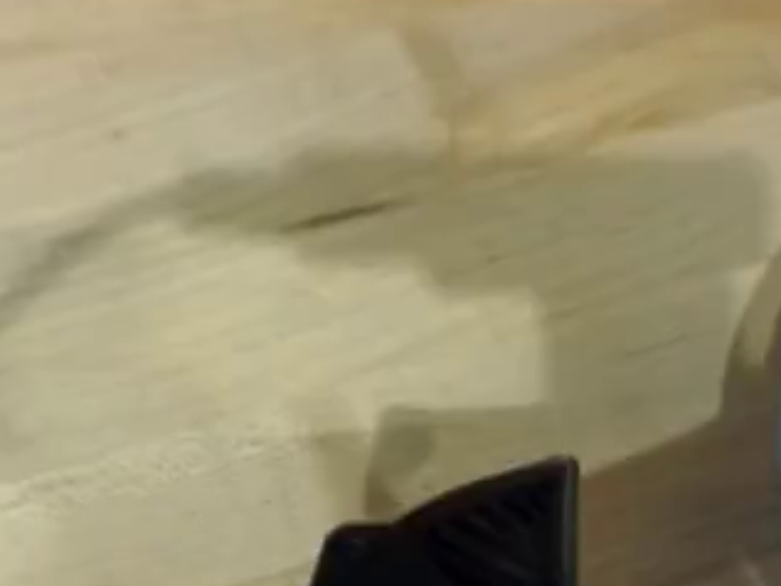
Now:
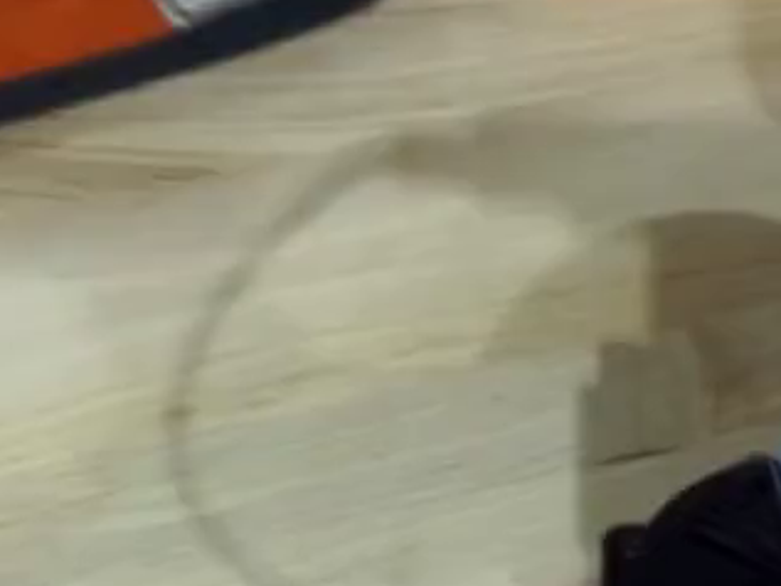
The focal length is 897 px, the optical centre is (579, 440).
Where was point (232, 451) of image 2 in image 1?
out of view
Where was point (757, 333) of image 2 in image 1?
[500, 36]
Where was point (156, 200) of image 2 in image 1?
out of view
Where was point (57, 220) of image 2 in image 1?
out of view
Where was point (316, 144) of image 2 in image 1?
out of view
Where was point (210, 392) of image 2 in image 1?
out of view
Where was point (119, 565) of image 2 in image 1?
out of view
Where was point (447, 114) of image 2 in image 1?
out of view
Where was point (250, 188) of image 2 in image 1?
out of view
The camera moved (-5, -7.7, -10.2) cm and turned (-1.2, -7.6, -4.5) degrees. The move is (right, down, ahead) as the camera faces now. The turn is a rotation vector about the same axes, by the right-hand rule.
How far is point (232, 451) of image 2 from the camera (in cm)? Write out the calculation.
Match in image 1: out of view, so can't triangulate
Depth by eye ≈ 34.7 cm
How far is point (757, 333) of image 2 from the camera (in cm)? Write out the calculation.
Match in image 1: (500, 36)
Lens distortion: small
Corrected for the turn = (500, 36) rotated by (1.2, 7.6, 4.5) degrees = (652, 13)
Parallax in y = 13 - 333 = -320 px
Pixels from centre = 13 - 440 = -427 px
Depth = (focal length · move down - pixels from centre · move ahead) / parallax = (897 · (-7.7) - (-427) · (-10.2)) / (-320) = (-6906.9 - 4355.4) / (-320) = -11262.3 / (-320) = 35.2 cm
